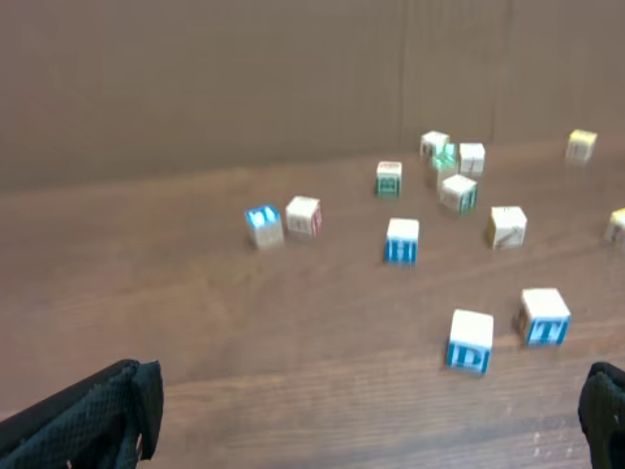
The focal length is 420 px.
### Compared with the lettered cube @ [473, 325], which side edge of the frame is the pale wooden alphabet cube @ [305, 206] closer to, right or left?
Left

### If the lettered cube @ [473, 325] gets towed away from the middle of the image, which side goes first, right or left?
Right

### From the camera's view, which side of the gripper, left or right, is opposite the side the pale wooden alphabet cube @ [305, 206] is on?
Right

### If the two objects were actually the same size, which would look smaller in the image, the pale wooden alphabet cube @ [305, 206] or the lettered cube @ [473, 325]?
The pale wooden alphabet cube

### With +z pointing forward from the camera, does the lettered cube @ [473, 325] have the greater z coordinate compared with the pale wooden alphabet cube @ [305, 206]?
No

